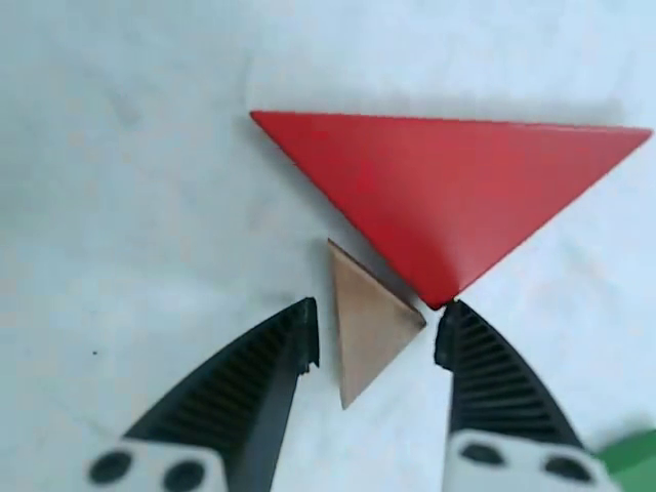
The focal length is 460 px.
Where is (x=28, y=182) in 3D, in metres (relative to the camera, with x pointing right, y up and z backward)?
(-0.074, 0.014, -0.118)

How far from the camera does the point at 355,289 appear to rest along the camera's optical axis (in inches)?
4.86

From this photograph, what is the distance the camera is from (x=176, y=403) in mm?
90

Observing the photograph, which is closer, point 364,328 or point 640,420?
point 364,328

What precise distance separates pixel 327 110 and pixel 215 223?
1.65 inches

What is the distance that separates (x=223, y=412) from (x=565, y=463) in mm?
60

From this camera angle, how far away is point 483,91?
0.121 m

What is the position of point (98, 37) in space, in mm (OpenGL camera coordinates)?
(-52, 47, -110)

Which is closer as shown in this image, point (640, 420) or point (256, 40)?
point (256, 40)

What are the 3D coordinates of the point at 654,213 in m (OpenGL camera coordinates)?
(0.097, 0.007, -0.136)

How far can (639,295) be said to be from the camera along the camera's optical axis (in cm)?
14.3

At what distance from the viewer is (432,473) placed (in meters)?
0.157

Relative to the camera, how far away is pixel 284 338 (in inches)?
4.35

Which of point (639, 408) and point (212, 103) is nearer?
point (212, 103)

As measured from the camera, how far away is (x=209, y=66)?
0.113 m

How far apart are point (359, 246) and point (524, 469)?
0.230 ft

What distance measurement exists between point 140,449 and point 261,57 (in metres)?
0.088

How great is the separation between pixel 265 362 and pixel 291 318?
16 millimetres

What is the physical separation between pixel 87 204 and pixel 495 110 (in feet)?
0.357

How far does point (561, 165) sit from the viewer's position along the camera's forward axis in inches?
4.58

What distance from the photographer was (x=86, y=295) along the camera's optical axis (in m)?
0.128
